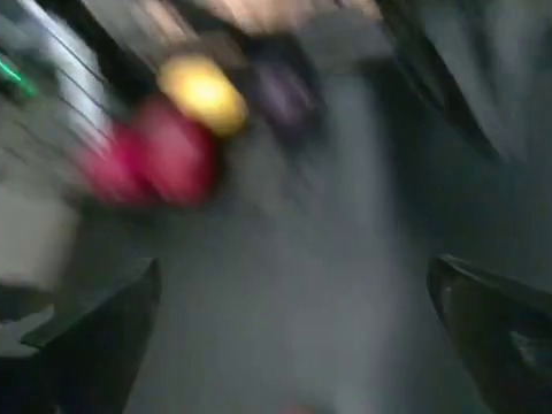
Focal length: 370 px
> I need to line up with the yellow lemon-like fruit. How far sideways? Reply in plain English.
Lining my fingers up with the yellow lemon-like fruit takes a sideways move of 8.8 centimeters left.
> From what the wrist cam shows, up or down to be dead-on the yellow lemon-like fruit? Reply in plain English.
In my own camera frame, to point at the yellow lemon-like fruit I have to go up.
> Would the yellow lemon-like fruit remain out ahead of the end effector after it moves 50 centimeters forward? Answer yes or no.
no
